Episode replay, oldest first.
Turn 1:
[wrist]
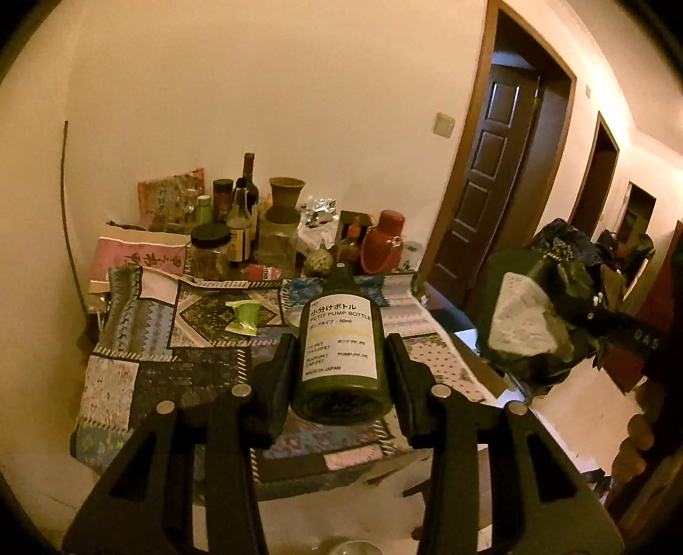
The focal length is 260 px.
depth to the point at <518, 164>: 130.4 cm
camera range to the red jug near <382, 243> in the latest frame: 63.3 cm
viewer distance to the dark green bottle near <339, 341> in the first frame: 9.5 cm
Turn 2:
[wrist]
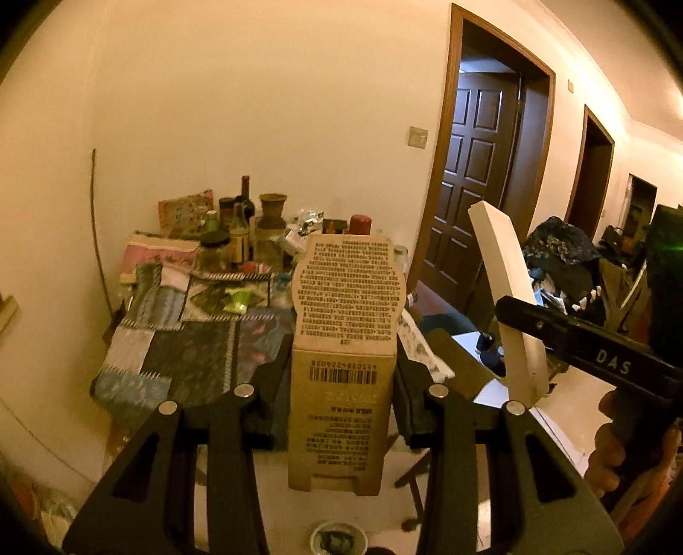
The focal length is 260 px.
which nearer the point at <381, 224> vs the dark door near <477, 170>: the point at <381, 224>
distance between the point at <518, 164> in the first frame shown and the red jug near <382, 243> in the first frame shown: 139.8 cm
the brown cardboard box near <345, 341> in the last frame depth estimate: 10.0 cm
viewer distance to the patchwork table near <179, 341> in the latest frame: 48.5 cm
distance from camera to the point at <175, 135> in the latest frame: 72.5 cm
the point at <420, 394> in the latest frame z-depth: 8.2 cm
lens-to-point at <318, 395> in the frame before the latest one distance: 8.5 cm
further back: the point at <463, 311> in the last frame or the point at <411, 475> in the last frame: the point at <463, 311> in the last frame
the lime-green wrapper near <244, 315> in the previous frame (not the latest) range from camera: 48.7 cm
